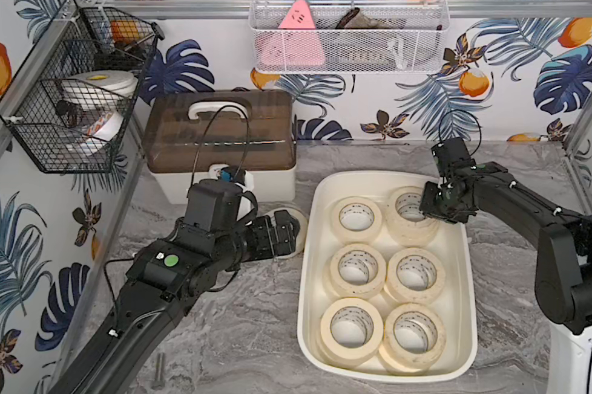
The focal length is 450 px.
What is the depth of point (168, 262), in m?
0.51
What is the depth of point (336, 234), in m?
1.03
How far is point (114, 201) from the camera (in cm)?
115.0
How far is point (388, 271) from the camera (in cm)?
90.9
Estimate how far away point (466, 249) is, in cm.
92.6
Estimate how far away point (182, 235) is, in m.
0.56
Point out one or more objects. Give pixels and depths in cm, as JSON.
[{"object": "white plastic storage tray", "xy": [384, 295], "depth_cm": 93.2}, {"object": "brown lidded white toolbox", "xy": [258, 136], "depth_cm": 93.4}, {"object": "white round item in basket", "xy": [95, 90], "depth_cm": 80.6}, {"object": "pink triangle ruler", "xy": [296, 43], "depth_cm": 88.5}]
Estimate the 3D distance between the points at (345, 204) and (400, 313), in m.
0.30
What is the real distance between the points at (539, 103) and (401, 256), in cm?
58.6
